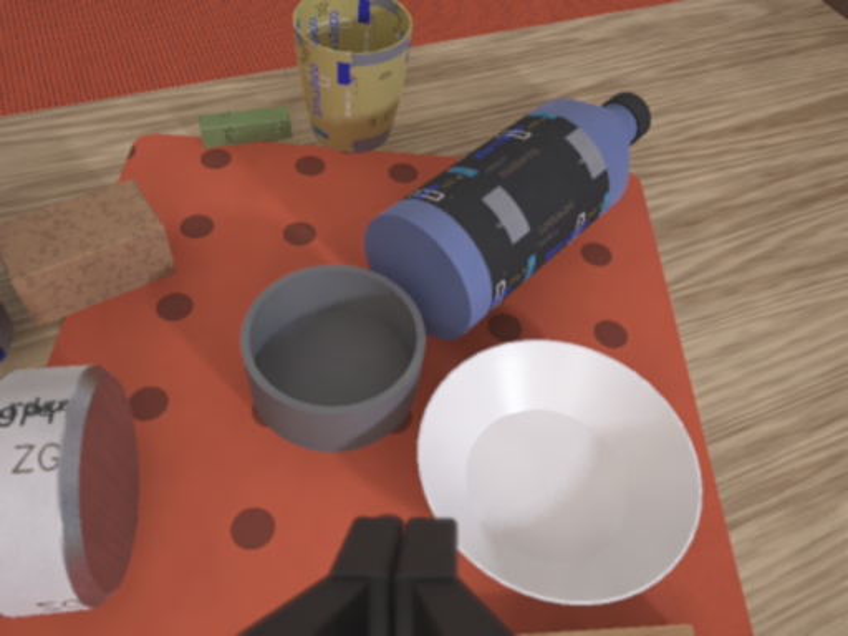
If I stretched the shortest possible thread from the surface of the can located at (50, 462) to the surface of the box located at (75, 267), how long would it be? 0.067 m
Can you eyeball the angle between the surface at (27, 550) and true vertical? 38°
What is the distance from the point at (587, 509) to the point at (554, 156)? 0.167 m
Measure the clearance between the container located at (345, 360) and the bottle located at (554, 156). 0.009 m
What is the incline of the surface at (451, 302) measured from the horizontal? 90°
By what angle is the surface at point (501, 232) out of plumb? 51°
